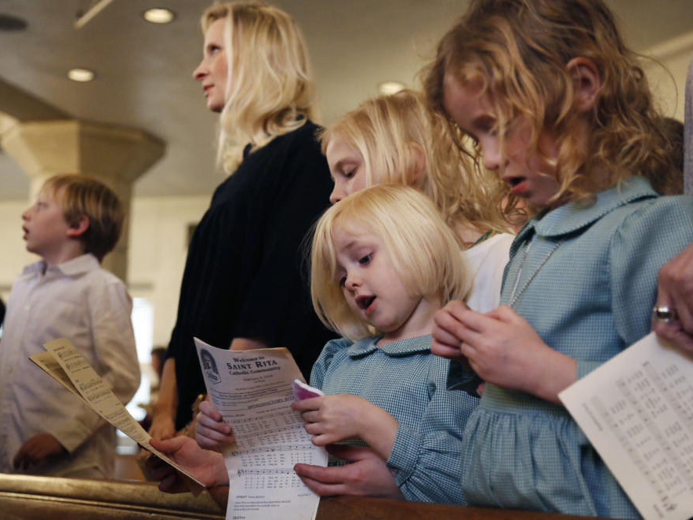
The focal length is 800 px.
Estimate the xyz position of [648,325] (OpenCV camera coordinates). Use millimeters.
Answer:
(401, 86, 1072)

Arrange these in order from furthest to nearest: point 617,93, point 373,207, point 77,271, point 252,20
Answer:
point 77,271 → point 252,20 → point 373,207 → point 617,93

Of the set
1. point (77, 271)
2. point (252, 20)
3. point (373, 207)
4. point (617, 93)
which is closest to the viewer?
point (617, 93)

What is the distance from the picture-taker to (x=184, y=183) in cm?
1010

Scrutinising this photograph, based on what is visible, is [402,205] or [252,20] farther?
[252,20]

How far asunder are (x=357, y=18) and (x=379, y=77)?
1.12 meters

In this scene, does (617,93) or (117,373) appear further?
(117,373)

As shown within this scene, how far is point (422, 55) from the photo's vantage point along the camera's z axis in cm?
160

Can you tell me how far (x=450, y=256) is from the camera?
1.51m

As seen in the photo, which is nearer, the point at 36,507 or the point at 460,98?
the point at 460,98

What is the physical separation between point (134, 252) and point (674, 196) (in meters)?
10.7

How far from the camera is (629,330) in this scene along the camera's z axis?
1079 mm

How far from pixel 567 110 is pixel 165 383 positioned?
4.19 ft

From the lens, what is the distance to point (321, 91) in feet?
21.8

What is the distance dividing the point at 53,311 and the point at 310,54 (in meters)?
3.72

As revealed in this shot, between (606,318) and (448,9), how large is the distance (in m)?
4.01

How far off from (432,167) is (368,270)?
1.35 ft

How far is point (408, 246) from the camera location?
1.49m

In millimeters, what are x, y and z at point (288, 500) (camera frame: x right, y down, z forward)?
(-91, 378, 1266)

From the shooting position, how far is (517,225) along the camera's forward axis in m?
1.73

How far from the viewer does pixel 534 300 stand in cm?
118

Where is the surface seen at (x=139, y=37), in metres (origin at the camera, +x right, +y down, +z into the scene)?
(-1.44, -1.55, 5.58)

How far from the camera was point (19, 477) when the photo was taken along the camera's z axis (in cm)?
176
